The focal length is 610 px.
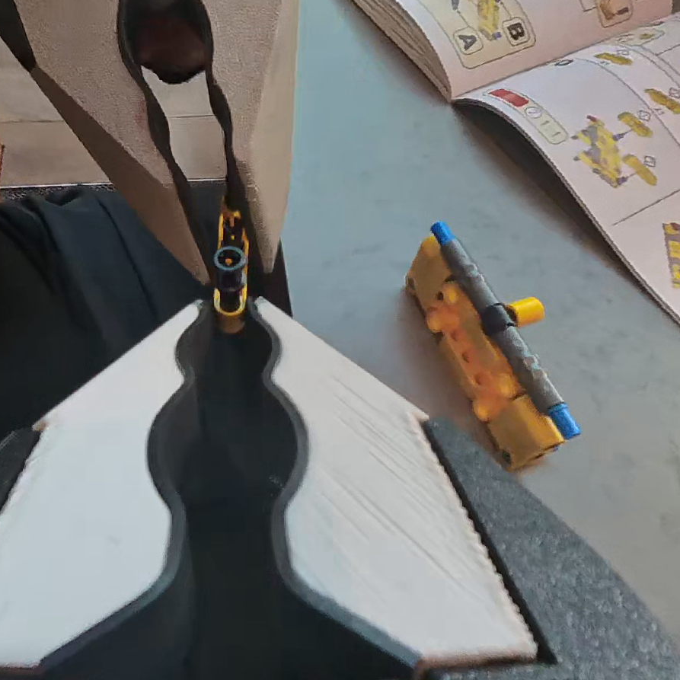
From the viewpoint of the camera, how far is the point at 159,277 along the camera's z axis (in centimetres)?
31.6

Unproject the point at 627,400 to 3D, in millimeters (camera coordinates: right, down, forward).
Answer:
(86, 20, 211)

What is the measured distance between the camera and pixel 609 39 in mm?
295

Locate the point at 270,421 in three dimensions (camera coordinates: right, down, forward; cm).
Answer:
(-1.3, 1.4, 10.5)

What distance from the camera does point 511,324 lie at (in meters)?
0.18

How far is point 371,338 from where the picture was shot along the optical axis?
0.671 feet

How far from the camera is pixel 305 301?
20.7 centimetres

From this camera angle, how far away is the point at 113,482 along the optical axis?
0.262 feet

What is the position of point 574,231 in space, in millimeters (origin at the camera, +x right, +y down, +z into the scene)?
(81, -38, 244)

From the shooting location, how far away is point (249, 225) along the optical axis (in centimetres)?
14.2

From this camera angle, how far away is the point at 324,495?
8.3cm

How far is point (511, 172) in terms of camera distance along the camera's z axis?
0.835ft
